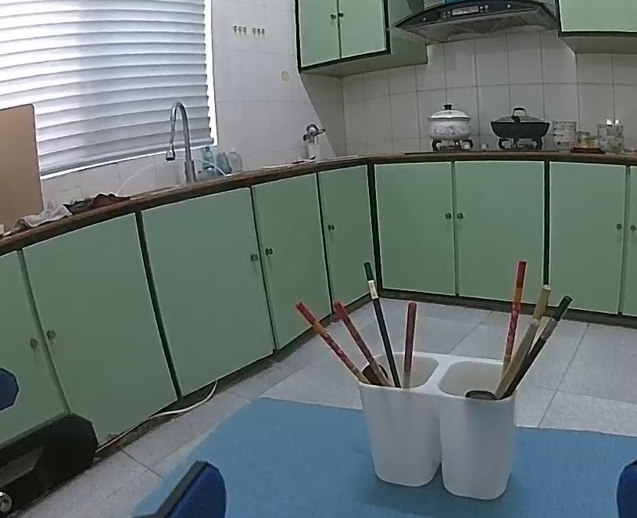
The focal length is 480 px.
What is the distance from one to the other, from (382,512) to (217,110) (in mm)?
2298

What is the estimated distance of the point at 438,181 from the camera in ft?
7.455

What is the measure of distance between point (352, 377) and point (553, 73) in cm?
190.4

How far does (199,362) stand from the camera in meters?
1.714

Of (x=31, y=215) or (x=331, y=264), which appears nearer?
(x=31, y=215)

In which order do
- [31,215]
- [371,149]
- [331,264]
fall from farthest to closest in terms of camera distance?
1. [371,149]
2. [331,264]
3. [31,215]

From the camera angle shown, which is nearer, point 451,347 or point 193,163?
point 451,347

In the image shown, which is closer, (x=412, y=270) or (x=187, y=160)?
(x=187, y=160)

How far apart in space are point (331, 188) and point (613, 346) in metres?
1.456

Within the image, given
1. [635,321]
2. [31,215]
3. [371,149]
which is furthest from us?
[371,149]

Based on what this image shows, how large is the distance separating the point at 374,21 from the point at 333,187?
0.981 meters

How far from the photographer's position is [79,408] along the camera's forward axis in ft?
4.427

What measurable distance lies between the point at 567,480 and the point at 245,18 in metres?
2.660

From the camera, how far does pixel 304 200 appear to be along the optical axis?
6.938ft

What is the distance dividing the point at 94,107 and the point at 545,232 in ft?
6.852

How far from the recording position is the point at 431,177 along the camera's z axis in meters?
2.295

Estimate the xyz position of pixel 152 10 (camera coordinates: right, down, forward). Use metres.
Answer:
(-0.854, -1.209, 2.012)

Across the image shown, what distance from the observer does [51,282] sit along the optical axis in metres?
1.287

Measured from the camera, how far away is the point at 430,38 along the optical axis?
8.246 ft

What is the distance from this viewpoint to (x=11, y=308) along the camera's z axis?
118.6 centimetres

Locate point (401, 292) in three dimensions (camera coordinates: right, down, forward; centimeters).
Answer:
(45.0, 18.0, 258.2)

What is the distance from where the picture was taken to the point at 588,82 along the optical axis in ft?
6.969

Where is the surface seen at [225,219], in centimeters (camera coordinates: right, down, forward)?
(-34.9, -15.2, 177.1)
